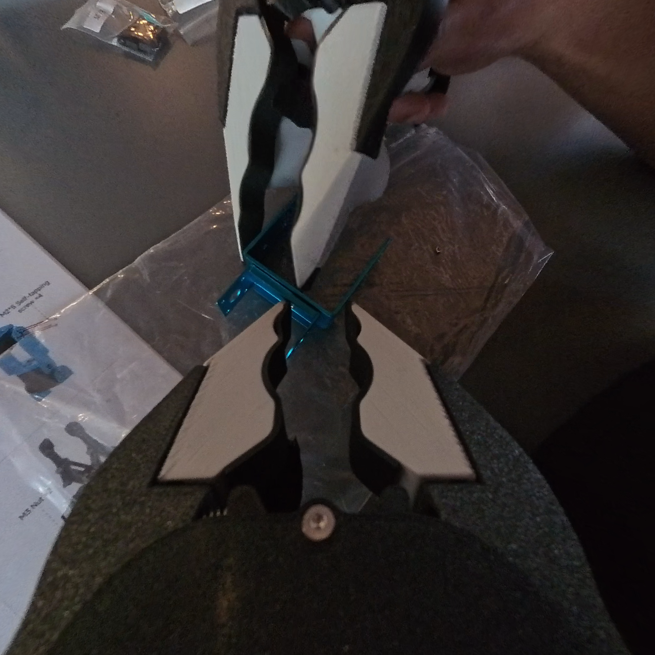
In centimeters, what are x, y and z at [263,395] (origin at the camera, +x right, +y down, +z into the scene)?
(-1.8, 1.9, 8.2)

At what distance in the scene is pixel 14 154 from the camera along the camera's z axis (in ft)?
0.547

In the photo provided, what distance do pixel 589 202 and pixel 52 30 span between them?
15.45 inches

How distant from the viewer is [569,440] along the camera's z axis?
172 mm

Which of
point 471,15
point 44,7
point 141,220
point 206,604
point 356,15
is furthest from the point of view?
point 44,7

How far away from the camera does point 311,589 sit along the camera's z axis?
0.043 metres

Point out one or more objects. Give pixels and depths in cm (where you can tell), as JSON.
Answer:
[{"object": "blue metal bracket", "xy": [313, 316], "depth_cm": 15.2}, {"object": "printed instruction sheet", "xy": [30, 342], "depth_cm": 14.2}, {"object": "clear plastic bag", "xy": [446, 247]}, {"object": "holed flange", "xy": [234, 299], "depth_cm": 15.7}]

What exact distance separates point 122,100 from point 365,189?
174 millimetres

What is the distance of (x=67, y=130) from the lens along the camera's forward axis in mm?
176

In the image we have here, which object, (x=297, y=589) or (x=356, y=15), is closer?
(x=297, y=589)

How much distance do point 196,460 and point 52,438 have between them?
0.121 m

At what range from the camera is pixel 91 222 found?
0.163m

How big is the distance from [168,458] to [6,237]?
0.586 feet

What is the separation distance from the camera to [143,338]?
5.93 inches

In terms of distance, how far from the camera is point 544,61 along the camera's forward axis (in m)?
0.175

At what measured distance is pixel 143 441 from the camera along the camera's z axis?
0.224 feet

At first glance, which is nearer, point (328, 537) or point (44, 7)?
point (328, 537)

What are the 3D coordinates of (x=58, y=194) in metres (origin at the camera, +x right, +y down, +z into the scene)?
(-0.152, -0.075, 0.164)
